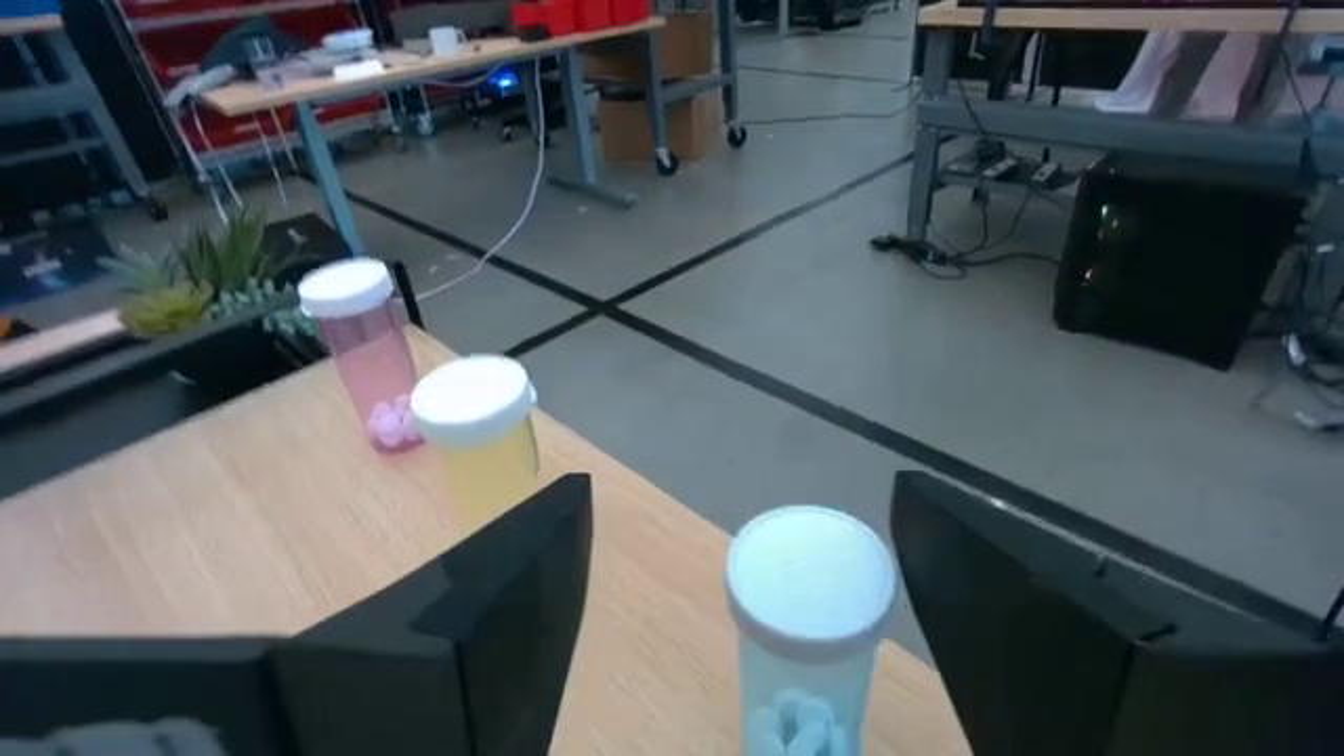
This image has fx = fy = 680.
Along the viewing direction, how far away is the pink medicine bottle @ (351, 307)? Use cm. The pink medicine bottle @ (351, 307) sits about 20.3 cm away.
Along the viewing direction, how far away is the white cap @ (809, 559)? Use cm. The white cap @ (809, 559) sits about 10.5 cm away.
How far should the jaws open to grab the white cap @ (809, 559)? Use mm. I'd say 25 mm.
